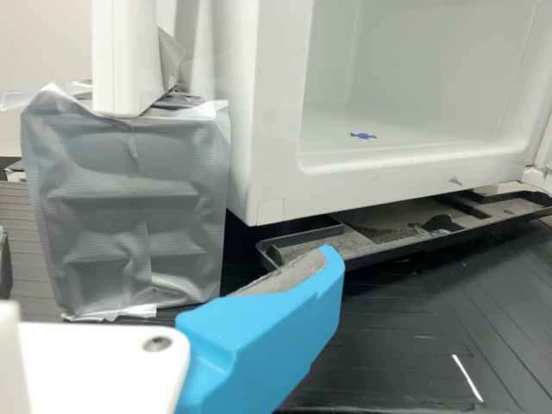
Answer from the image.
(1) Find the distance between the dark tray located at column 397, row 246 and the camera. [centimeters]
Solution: 25.0 cm
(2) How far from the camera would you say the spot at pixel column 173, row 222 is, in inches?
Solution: 8.0 in
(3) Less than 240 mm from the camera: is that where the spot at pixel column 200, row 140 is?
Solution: Yes
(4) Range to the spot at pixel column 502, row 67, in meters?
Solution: 0.373 m
